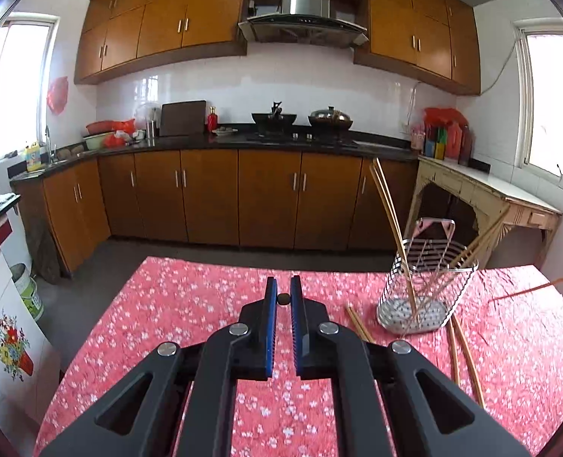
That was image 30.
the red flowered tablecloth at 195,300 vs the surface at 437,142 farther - the surface at 437,142
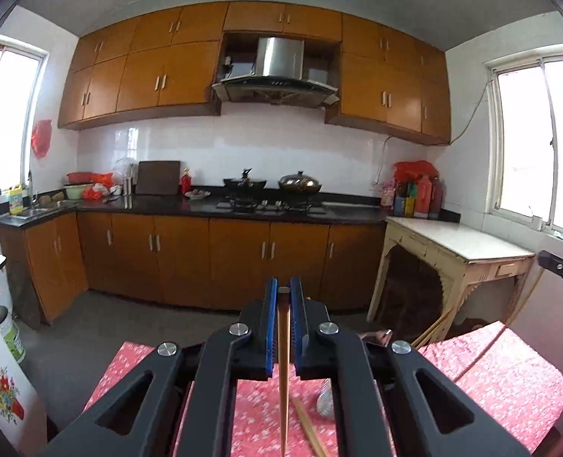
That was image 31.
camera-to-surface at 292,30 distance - 1.26 m
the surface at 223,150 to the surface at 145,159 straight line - 0.74 m
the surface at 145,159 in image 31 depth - 1.76 m
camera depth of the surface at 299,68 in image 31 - 1.42 m
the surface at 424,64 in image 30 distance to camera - 1.15 m
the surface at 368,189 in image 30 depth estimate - 1.41 m
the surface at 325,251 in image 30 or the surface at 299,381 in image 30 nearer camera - the surface at 299,381 in image 30
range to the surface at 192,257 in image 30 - 1.50 m
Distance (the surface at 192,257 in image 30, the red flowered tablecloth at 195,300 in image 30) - 1.24 m
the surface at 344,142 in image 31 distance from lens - 1.88 m
